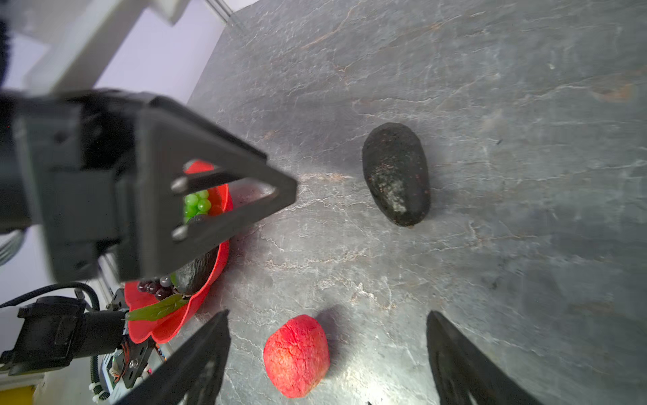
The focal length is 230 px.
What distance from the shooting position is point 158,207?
0.299ft

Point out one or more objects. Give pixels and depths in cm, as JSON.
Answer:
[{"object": "small red fruit", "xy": [297, 356], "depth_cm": 18.2}]

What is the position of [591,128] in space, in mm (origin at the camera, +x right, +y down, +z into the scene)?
(199, -47, 170)

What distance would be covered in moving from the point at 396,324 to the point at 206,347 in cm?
16.6

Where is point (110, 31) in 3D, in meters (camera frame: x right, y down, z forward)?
(-0.087, -0.061, 0.091)

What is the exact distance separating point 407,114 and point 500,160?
10.2cm

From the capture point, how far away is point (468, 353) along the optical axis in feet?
0.23

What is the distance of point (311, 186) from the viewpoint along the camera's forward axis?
0.30m

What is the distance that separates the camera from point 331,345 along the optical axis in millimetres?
219

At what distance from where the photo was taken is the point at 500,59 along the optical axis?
0.727 feet

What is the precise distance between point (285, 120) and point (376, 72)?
0.16m

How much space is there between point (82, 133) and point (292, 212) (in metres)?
0.23

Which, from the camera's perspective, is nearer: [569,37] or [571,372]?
[571,372]

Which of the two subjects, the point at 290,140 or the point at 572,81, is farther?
the point at 290,140

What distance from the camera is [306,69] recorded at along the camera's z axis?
1.274 ft

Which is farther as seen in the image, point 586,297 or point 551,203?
point 551,203

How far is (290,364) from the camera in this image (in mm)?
180

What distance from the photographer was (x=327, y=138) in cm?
31.1
